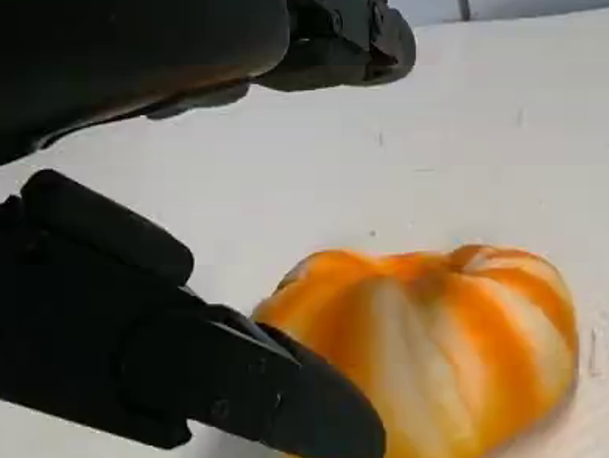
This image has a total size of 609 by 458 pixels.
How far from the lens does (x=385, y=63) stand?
0.492 feet

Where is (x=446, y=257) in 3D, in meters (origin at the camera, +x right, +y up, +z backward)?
(0.050, -0.010, -0.220)

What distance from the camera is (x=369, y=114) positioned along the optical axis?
401 millimetres

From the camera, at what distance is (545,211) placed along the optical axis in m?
0.28

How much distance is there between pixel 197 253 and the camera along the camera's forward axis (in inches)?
13.18

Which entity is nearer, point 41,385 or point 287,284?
point 41,385

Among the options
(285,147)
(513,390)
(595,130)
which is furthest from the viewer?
(285,147)

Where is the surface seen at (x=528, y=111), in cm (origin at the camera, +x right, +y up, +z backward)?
(12.7, 6.7, -34.6)

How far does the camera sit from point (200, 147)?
1.444 feet

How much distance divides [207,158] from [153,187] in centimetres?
4.2

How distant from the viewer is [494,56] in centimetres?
41.3

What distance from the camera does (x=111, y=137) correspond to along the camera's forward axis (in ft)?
1.67

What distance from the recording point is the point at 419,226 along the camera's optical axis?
29.3 cm

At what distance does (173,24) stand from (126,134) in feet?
1.50

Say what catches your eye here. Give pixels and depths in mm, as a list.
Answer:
- bread [435,357]: 172 mm

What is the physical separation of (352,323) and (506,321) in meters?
0.04

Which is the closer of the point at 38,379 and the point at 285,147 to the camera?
the point at 38,379
